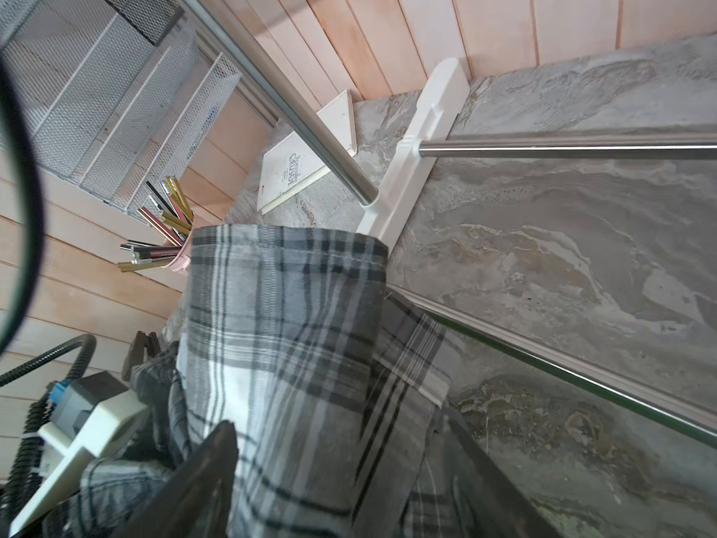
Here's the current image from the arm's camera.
estimated depth of point (205, 284) ... 0.152 m.
lens-to-point (452, 393) distance ... 0.262 m.
farther of point (246, 160) and point (203, 97) ... Point (246, 160).
point (500, 209)-point (502, 321) closer to camera ... Point (502, 321).
range to point (575, 195) ... 0.264 m.
